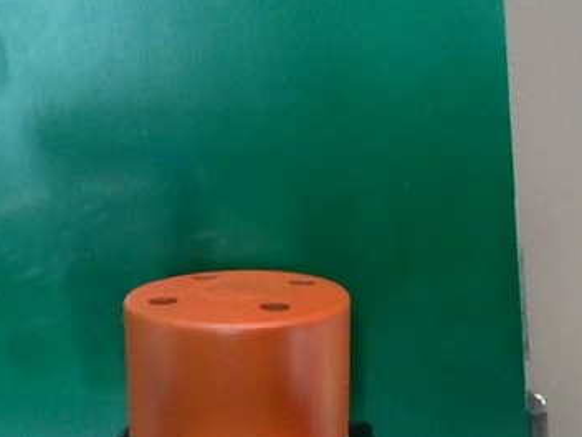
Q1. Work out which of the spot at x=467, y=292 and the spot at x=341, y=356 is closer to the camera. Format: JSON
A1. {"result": "spot at x=341, y=356"}

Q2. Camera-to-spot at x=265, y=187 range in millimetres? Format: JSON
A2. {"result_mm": 154}

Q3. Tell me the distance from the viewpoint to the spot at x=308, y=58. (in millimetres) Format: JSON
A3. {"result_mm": 151}

